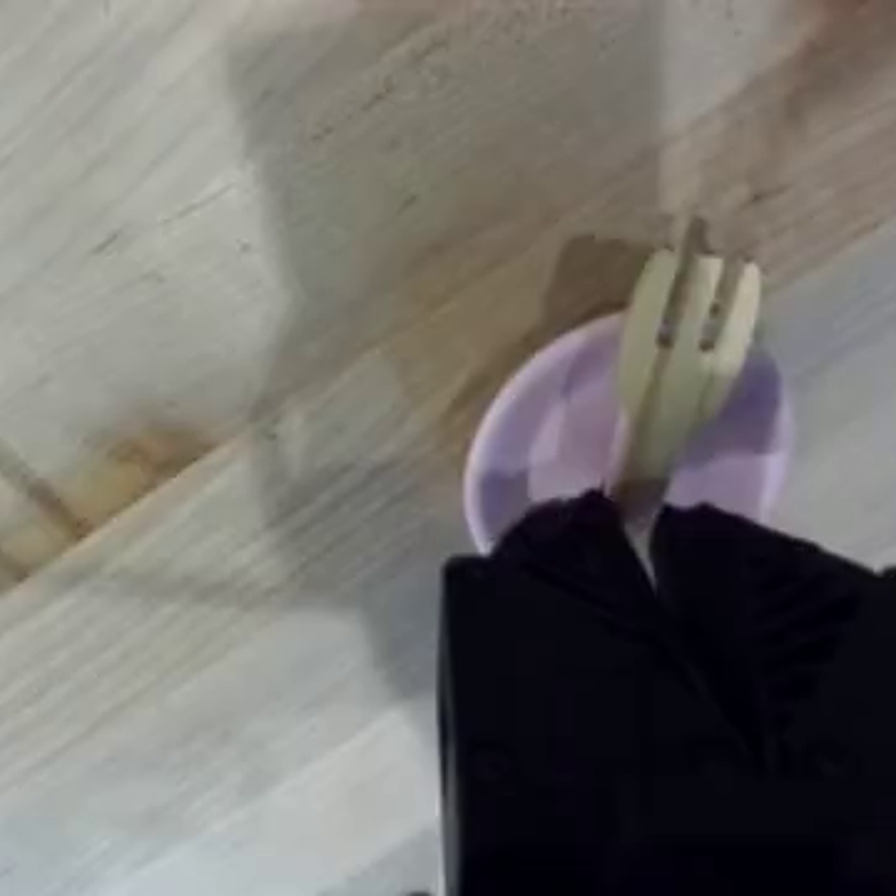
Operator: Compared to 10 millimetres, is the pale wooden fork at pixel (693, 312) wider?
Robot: Yes
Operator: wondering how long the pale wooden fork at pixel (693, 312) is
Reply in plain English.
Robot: 52 millimetres.
